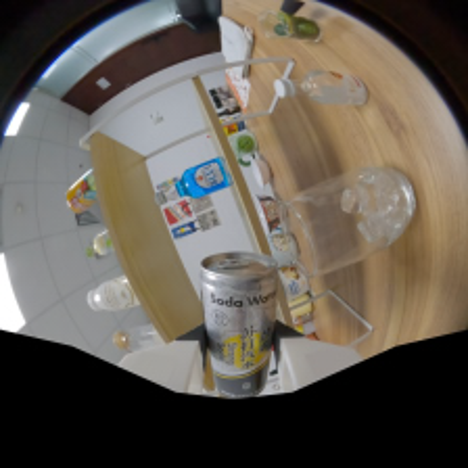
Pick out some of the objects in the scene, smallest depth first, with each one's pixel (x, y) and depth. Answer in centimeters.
1. clear plastic cup: [339, 222]; 9.9 cm
2. clear plastic bottle: [111, 295]; 22.2 cm
3. clear plastic bottle: [141, 337]; 23.9 cm
4. wooden shelf: [145, 249]; 25.9 cm

